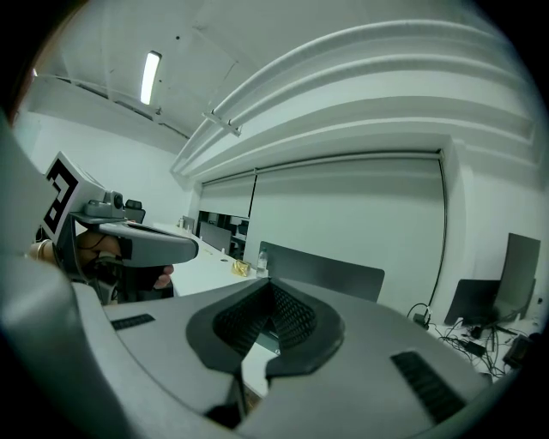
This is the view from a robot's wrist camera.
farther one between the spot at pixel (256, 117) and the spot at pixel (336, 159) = The spot at pixel (256, 117)
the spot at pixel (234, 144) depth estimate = 1.47 metres
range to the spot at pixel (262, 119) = 1.22 metres
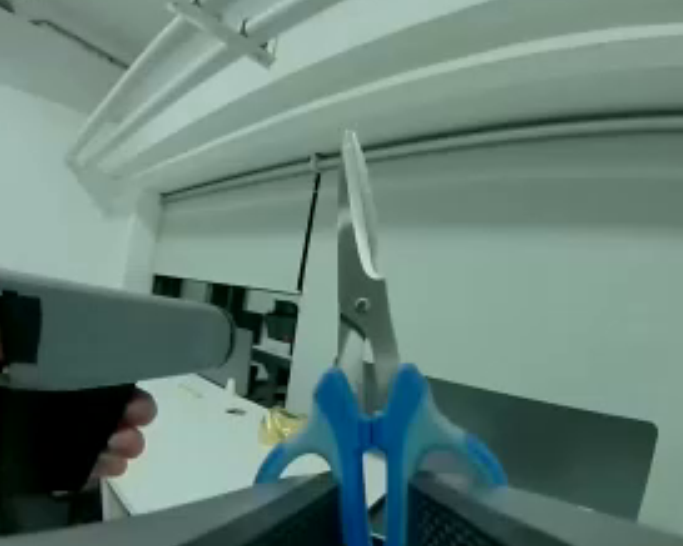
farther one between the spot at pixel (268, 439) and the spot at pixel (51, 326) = The spot at pixel (268, 439)
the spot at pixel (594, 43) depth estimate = 0.78 metres
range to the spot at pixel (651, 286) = 0.78 metres
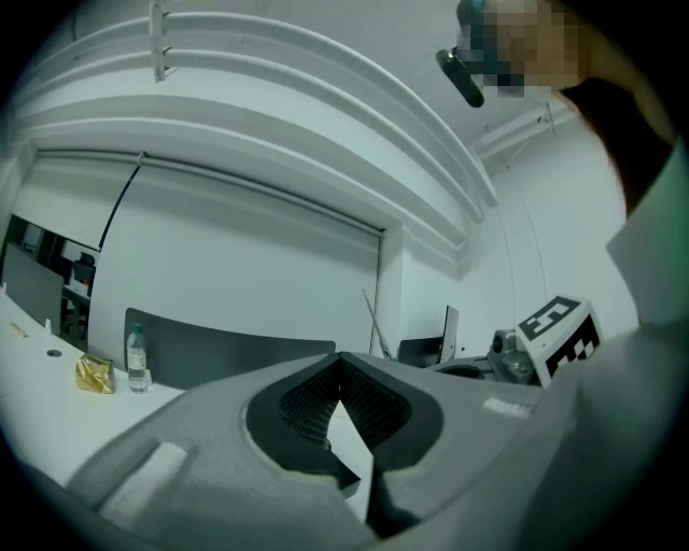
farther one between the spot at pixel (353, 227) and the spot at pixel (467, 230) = The spot at pixel (467, 230)
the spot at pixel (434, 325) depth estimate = 1.26 metres
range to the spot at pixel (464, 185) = 1.64 metres
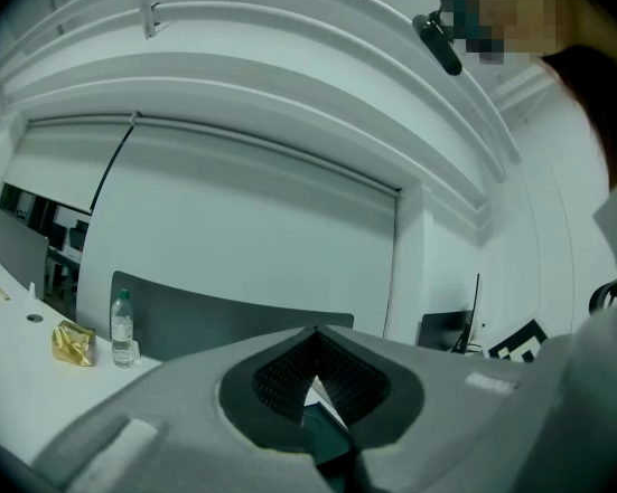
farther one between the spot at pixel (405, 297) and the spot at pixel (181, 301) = The spot at pixel (405, 297)
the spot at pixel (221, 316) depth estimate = 0.45 metres
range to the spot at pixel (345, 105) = 0.76 metres
